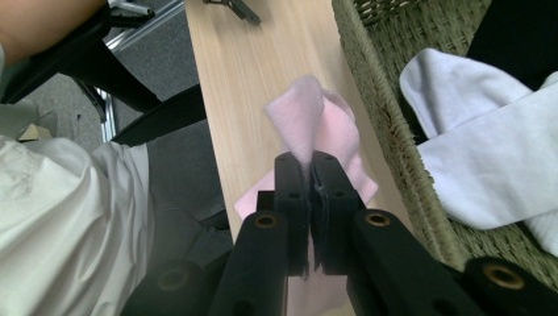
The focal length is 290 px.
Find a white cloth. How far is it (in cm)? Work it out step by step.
Location: (488, 153)
Opposite edges: (479, 63), (479, 228)
Span in pixels = 228 - 63 = 165 px
Actual span ~ 13.0 cm
Distance from the camera = focal length * actual span / span in pixels = 290 * 13.0 / 165 = 22.8 cm
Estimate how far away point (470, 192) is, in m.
0.224
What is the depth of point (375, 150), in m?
0.276
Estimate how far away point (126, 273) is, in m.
0.366
